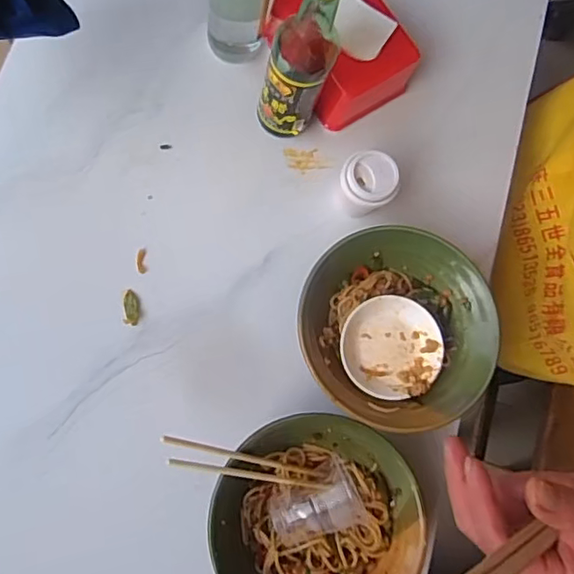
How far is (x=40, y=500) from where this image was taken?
531 millimetres

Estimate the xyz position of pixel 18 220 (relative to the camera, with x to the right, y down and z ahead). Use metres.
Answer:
(-0.285, -0.071, 0.548)

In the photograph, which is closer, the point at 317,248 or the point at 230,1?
the point at 230,1

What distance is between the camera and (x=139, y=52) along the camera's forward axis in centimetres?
60.3

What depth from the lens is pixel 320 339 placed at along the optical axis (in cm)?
54.5

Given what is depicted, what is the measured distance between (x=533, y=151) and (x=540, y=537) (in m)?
0.568

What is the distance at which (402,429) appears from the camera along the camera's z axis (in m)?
0.527

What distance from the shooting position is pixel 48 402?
535mm

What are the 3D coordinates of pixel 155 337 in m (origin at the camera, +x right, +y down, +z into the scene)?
(-0.140, 0.053, 0.564)

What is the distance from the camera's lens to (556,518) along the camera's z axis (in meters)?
0.306

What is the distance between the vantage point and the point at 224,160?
609 mm

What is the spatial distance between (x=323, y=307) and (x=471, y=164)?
24.3 cm

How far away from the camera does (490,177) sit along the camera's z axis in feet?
2.056

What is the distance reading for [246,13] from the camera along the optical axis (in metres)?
0.546

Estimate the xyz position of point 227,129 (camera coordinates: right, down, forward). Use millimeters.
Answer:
(-70, -182, 614)

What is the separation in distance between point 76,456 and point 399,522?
31.7 cm

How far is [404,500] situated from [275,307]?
0.220m

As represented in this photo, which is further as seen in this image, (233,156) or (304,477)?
(233,156)

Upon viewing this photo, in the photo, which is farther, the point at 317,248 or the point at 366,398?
the point at 317,248

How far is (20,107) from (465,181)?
1.637ft

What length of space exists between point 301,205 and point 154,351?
0.745 feet
